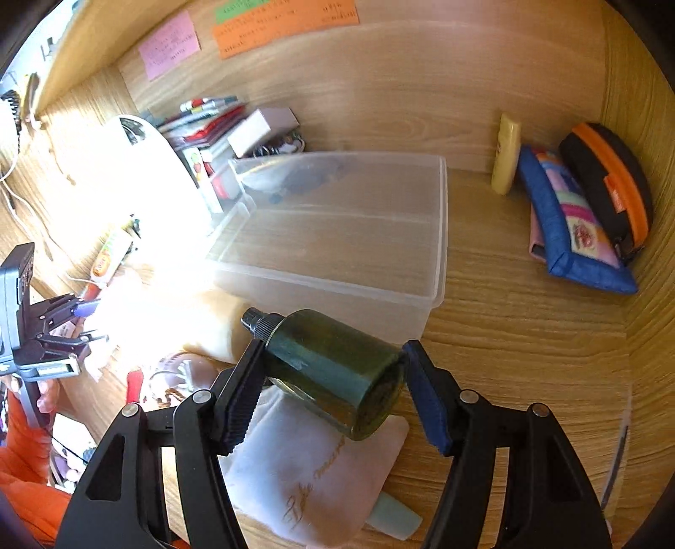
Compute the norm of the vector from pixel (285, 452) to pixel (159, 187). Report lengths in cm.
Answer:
~39.3 cm
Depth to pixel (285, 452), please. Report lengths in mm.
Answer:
~107 mm
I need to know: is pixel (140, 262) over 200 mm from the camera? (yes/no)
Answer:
Yes
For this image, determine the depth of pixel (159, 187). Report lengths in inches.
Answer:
~12.4 in
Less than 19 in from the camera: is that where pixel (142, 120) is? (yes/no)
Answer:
Yes
